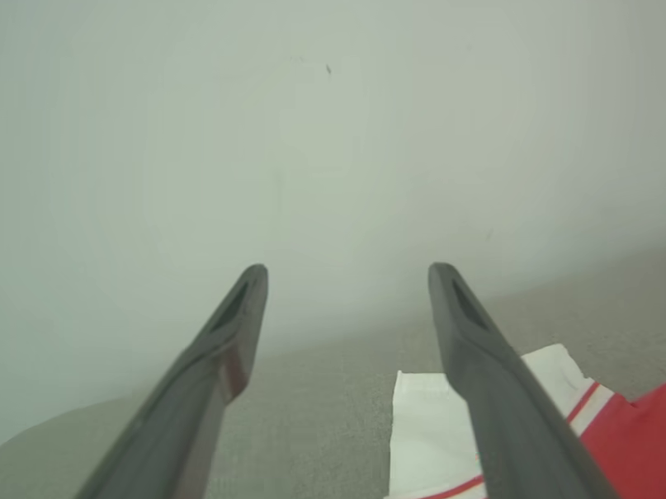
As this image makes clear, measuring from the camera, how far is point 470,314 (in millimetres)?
92

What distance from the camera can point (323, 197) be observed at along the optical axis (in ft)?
1.648

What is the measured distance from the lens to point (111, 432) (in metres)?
0.348

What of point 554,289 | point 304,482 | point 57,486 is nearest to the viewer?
point 304,482

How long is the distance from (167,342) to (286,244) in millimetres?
209

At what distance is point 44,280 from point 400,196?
446 millimetres

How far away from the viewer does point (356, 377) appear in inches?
13.69

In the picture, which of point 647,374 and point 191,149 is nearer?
point 647,374

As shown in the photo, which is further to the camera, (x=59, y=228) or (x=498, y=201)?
(x=498, y=201)

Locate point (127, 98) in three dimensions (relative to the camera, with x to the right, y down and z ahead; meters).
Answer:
(-0.216, -0.159, 0.430)

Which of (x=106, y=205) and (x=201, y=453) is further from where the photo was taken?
(x=106, y=205)

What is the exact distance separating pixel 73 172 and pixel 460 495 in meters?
0.481

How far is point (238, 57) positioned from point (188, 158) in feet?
0.402

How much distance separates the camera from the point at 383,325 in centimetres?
58.2

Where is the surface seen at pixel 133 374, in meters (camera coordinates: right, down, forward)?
(-0.271, 0.170, 0.543)

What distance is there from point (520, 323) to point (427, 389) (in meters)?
0.126

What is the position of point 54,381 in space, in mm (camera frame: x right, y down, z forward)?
(-369, 175, 526)

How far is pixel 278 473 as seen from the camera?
271mm

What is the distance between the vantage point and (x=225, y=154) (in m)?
0.466

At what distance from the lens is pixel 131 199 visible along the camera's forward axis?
0.466m

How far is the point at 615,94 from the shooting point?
1.688ft

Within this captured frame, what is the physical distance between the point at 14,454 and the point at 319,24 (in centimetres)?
51.7

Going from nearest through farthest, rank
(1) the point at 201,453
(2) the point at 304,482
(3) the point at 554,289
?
(1) the point at 201,453
(2) the point at 304,482
(3) the point at 554,289
